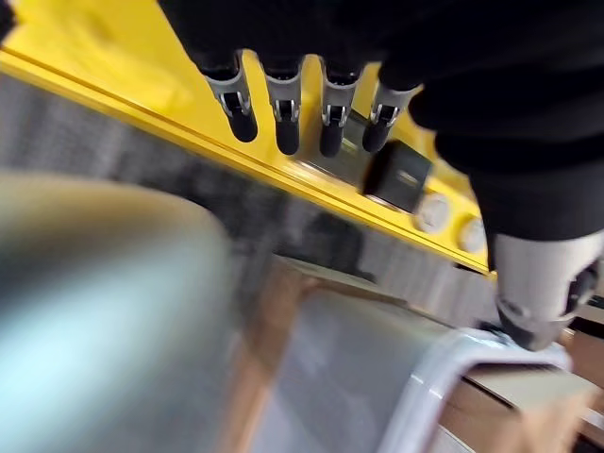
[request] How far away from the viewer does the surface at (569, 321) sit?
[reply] I'd say 19.9 centimetres.
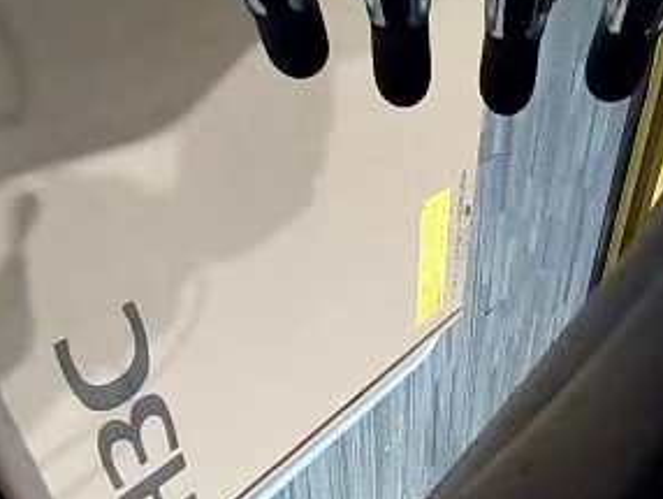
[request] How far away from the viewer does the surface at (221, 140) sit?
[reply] I'd say 36.9 centimetres.
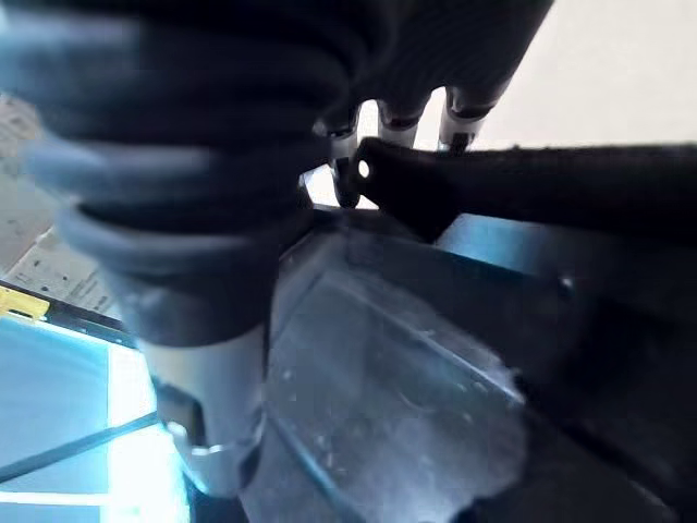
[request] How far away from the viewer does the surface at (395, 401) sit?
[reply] I'd say 14.5 centimetres.
